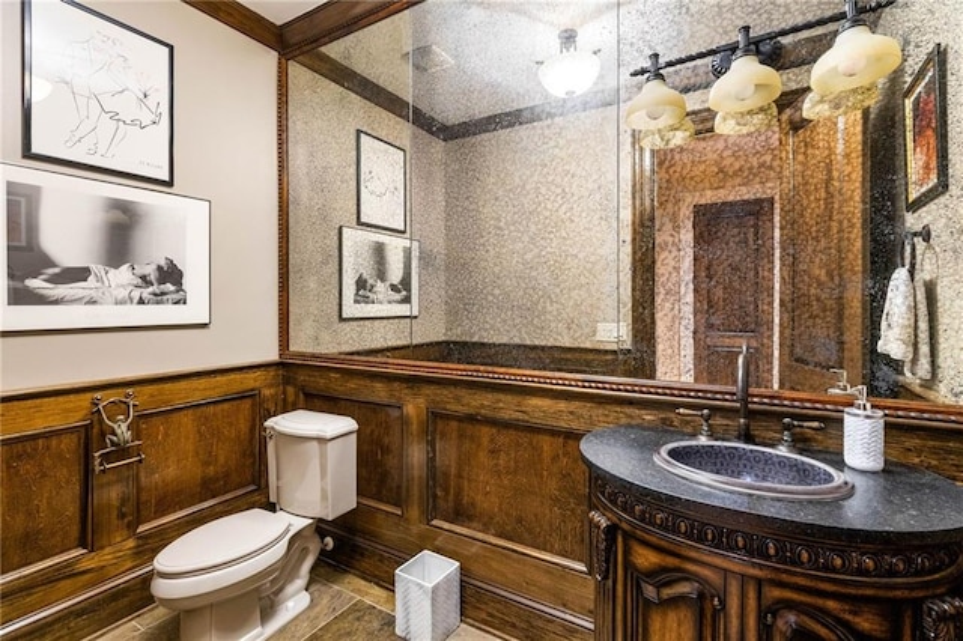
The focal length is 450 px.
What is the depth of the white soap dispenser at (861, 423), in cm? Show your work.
Edge pixels: (863, 385), (863, 471)
Physical size ≈ 21.4 cm
Size in the image = 471 - 385 = 86 px
Depth = focal length * physical size / size in the image = 450 * 21.4 / 86 = 112.0 cm
